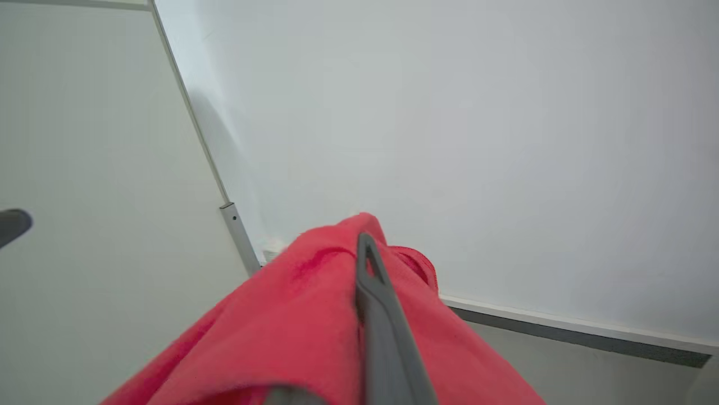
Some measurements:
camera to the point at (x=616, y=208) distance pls I'd estimate 0.452 m.
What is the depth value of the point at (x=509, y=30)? Depth: 0.400 m.
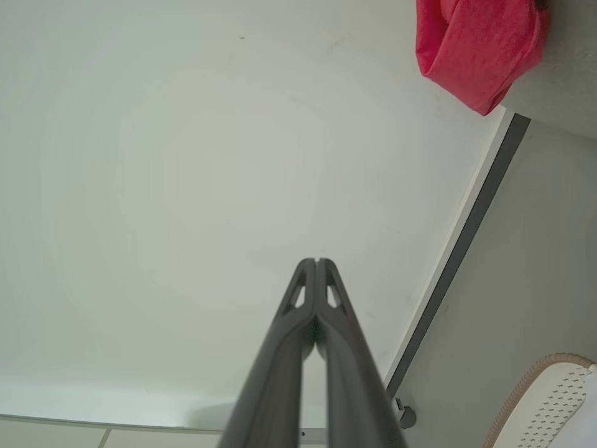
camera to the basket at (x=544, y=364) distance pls I'd estimate 0.347 m.
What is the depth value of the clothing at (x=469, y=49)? Depth: 0.191 m.
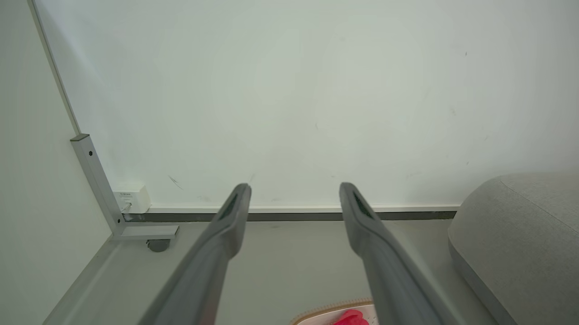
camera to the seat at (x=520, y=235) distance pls I'd estimate 0.443 m.
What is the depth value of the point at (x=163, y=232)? Depth: 0.670 m.
